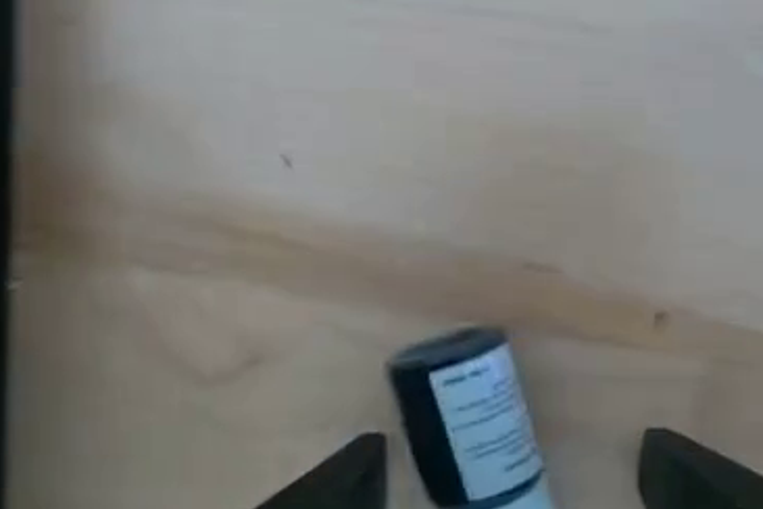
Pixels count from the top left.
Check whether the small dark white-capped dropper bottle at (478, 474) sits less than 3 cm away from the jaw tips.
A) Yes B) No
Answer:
A
